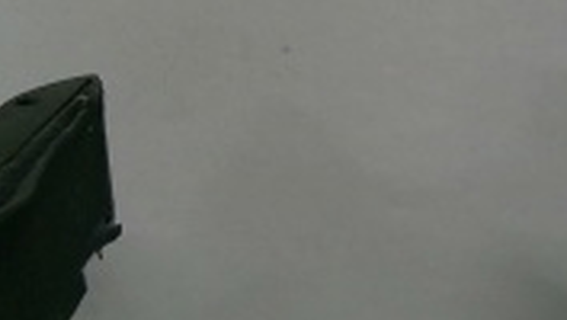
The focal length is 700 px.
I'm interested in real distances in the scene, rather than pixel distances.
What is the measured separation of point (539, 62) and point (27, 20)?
105mm

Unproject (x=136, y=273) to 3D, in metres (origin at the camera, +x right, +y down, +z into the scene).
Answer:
(-0.024, 0.019, 0.123)

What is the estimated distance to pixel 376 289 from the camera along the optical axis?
0.397 feet

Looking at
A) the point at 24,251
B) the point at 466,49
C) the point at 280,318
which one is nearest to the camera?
the point at 24,251

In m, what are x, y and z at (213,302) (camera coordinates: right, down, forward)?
(-0.011, 0.023, 0.121)

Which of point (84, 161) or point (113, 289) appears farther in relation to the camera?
point (113, 289)

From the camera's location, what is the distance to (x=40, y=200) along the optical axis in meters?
0.077

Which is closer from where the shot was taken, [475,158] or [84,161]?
[84,161]

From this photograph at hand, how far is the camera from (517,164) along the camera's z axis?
130mm

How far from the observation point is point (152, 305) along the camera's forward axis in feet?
0.395

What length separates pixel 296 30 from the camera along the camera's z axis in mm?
142

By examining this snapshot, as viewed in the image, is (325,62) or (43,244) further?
(325,62)

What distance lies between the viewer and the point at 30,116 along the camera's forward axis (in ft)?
0.271

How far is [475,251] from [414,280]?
0.012 meters

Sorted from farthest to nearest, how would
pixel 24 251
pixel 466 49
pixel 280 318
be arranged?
pixel 466 49
pixel 280 318
pixel 24 251

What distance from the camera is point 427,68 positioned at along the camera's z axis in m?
0.138

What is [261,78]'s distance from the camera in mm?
137

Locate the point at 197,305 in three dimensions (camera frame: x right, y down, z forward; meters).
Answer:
(-0.014, 0.024, 0.120)

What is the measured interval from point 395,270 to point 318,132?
2.9 cm

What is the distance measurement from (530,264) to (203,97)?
0.067 m

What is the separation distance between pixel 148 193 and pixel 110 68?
28 millimetres

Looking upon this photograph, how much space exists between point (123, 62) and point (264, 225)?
0.044 meters

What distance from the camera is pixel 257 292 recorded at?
0.397ft
